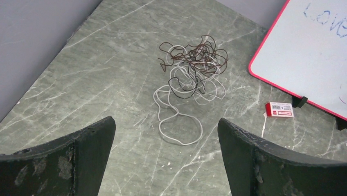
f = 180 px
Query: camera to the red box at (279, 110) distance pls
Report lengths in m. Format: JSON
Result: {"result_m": 0.448}
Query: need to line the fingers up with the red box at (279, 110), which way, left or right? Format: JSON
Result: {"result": "right"}
